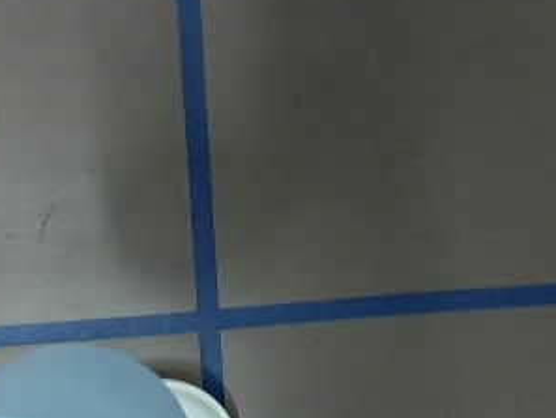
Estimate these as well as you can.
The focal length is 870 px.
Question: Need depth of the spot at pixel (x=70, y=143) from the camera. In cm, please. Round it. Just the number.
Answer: 37

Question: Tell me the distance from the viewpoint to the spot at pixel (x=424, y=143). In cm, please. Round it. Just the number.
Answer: 39

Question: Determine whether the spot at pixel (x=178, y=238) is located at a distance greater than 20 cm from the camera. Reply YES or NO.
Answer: YES.

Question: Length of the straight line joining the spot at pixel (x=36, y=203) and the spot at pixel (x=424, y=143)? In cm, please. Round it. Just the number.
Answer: 17

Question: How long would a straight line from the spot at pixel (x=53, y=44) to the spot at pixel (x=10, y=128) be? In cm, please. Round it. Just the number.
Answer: 4

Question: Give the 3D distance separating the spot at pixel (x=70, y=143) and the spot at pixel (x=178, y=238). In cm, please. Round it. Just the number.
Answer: 6

